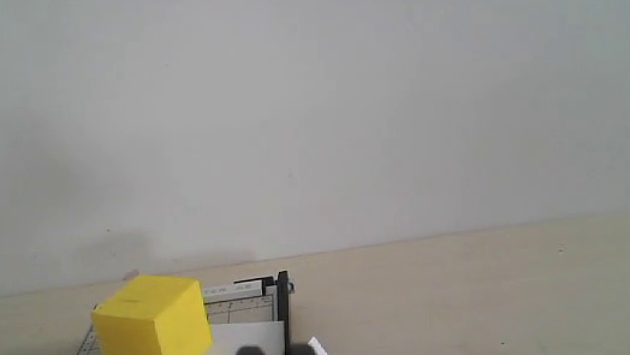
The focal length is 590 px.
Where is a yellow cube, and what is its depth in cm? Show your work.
Location: (152, 326)
Opposite edges: (100, 344), (207, 319)
Apparent size = sqrt((207 - 100)^2 + (344 - 319)^2) = 110 px
True size ≈ 8.3 cm
Depth = focal length * true size / apparent size = 590 * 8.3 / 110 = 44.5 cm
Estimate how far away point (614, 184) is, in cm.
66.7
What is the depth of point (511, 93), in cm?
62.2
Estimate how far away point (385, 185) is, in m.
0.670
